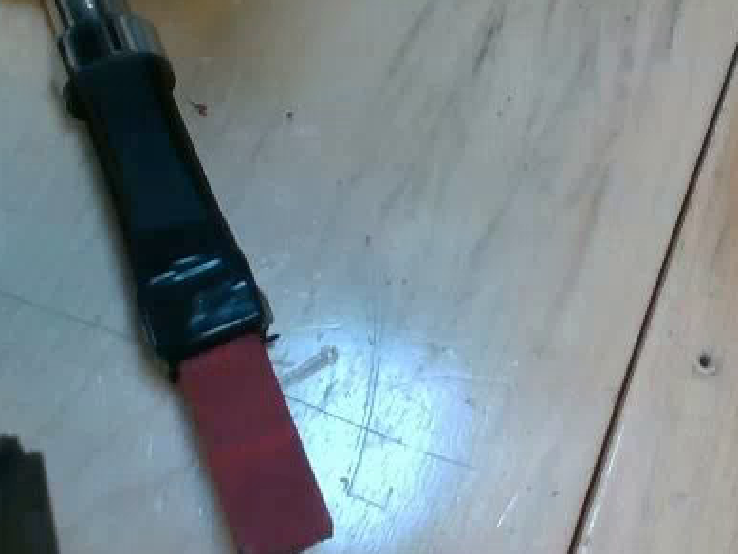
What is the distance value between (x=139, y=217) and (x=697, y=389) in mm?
141

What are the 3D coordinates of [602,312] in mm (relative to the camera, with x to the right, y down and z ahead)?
(58, 9, 287)

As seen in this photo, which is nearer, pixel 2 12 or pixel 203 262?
pixel 203 262

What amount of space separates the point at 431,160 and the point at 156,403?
9.1 centimetres

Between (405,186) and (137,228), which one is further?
(405,186)

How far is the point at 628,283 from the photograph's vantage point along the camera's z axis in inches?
11.39

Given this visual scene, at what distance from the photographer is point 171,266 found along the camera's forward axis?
251mm

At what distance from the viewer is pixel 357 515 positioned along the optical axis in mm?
267

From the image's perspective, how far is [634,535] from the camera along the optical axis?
0.897 ft

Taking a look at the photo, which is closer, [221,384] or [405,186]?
[221,384]

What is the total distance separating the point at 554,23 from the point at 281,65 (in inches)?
2.92

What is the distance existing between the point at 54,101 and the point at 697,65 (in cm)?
16.7

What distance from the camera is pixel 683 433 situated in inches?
11.07

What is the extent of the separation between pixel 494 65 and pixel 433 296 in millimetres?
65

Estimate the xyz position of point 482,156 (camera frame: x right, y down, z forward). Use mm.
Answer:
(29, -31, 293)

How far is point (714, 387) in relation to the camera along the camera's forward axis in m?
0.285

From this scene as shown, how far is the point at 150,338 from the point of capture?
251mm

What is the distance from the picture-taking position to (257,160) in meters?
0.286

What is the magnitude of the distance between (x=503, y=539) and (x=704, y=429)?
0.189 ft

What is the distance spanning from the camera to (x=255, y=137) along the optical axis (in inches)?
11.31

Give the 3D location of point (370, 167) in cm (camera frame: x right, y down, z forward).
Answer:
(0.0, -2.8, 28.9)
